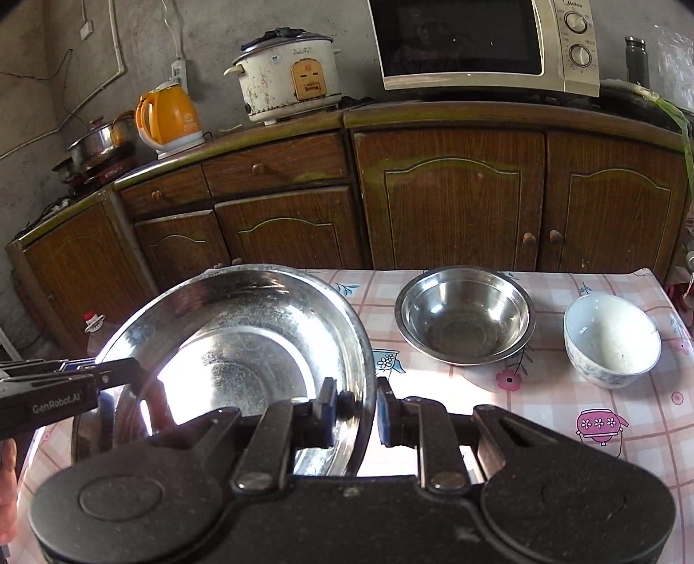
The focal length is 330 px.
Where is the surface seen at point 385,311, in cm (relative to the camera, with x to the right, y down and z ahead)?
(5.6, 4.2, 47.1)

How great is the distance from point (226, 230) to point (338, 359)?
76.2 cm

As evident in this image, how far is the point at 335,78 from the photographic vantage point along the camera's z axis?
78.3 cm

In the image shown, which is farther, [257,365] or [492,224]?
[492,224]

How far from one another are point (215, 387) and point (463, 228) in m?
0.589

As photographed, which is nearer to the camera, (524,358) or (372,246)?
(524,358)

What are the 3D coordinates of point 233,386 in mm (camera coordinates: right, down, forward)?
(-69, 62, 185)

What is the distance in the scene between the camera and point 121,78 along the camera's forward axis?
110.9 centimetres

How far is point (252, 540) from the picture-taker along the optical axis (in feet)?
0.124

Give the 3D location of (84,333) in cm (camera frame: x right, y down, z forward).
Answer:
(-98.8, 17.0, 94.6)

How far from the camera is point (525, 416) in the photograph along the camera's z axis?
0.291 meters

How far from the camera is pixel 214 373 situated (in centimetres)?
19.2

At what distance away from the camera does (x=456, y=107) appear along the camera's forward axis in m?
0.518

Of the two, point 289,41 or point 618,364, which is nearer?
point 618,364

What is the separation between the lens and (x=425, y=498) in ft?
0.160

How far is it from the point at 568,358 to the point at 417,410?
35.8 cm

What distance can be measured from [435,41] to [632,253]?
616 millimetres

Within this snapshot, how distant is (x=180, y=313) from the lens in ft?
0.699

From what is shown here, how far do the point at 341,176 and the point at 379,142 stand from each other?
115 mm

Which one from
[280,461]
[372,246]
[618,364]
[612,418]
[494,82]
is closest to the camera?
[280,461]

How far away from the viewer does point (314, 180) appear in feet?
2.288

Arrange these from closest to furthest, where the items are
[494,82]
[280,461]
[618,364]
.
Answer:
1. [280,461]
2. [618,364]
3. [494,82]

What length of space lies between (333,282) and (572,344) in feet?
1.231
